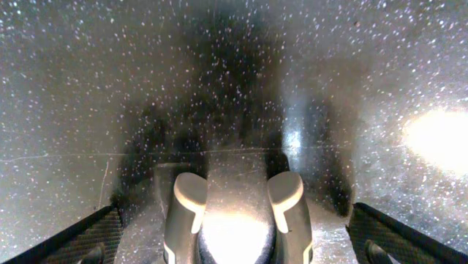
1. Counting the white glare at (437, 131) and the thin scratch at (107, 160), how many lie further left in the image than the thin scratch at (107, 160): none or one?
none
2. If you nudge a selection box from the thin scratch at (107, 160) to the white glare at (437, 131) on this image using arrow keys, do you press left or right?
right
